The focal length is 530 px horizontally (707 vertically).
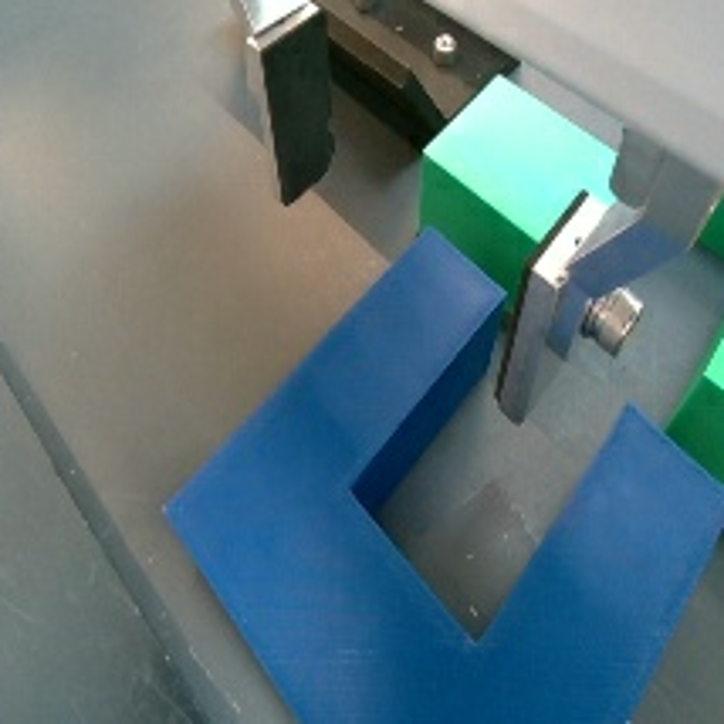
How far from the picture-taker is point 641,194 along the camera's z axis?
0.308 feet

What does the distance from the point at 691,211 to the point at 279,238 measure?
0.487 feet

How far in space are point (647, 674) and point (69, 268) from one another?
211 mm

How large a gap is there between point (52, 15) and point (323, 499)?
0.27m

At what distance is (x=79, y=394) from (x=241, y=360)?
5.5cm

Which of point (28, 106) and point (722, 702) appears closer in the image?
point (722, 702)

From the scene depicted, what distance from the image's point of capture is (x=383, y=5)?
26.1 cm

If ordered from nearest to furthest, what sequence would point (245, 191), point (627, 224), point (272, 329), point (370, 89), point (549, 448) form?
1. point (627, 224)
2. point (549, 448)
3. point (272, 329)
4. point (245, 191)
5. point (370, 89)

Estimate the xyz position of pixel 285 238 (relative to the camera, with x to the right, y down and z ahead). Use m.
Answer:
(-0.029, -0.036, 0.206)

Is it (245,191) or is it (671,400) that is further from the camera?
(245,191)

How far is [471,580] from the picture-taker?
14.9cm

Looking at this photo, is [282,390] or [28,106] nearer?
[282,390]

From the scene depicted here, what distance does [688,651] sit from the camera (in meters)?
0.14

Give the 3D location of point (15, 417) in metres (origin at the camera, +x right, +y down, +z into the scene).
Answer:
(-0.107, 0.013, 0.164)

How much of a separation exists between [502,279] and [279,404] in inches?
3.44

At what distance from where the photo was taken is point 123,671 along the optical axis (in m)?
0.13

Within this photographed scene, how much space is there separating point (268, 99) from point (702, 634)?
0.17 metres

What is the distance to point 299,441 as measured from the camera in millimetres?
135

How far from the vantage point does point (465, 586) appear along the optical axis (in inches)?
5.83

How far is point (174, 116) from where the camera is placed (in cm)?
24.1

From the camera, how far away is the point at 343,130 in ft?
0.77

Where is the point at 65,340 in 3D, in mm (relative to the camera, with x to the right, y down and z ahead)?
(-105, -6, 189)

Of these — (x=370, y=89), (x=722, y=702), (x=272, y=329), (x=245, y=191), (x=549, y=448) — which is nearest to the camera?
(x=722, y=702)
